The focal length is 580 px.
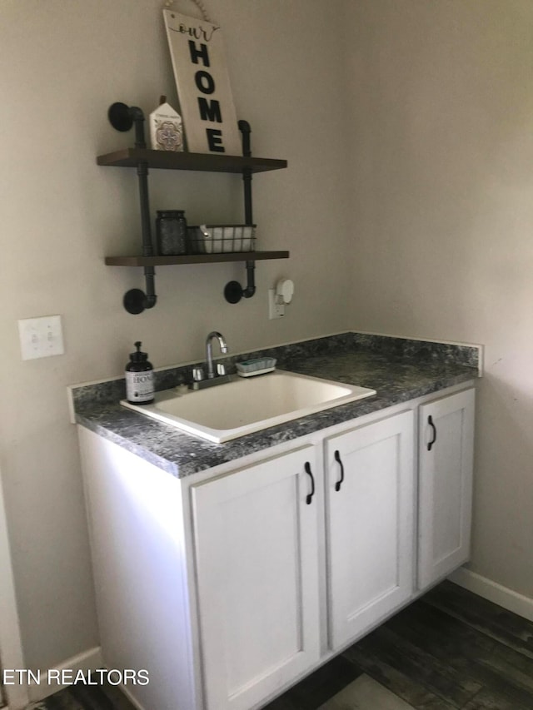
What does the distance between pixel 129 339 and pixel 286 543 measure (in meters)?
0.79

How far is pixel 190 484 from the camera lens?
131cm

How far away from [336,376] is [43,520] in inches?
40.9

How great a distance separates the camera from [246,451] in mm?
1396

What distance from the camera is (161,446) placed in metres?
1.40

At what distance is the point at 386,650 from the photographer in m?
1.93

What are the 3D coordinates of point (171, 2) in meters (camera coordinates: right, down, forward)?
(-0.29, -1.09, 1.78)

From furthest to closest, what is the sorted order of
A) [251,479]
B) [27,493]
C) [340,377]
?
[340,377] → [27,493] → [251,479]

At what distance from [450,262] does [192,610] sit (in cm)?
146

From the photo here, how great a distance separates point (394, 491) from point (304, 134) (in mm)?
1369

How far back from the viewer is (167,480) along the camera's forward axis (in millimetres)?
1343

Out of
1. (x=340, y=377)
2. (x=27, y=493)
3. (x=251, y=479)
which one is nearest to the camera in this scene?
(x=251, y=479)

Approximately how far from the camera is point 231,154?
1.91 meters

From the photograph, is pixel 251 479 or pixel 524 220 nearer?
pixel 251 479

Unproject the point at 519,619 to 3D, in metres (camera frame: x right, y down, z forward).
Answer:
(0.90, 0.95, 2.06)

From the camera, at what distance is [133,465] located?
1477 mm

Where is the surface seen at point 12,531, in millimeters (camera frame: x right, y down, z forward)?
(-731, 509, 1663)

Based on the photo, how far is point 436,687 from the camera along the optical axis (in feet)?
5.82

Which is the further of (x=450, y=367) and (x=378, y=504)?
(x=450, y=367)

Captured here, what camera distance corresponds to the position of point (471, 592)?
2219 millimetres

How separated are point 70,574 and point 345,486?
2.95 feet

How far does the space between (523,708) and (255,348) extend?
4.63 feet
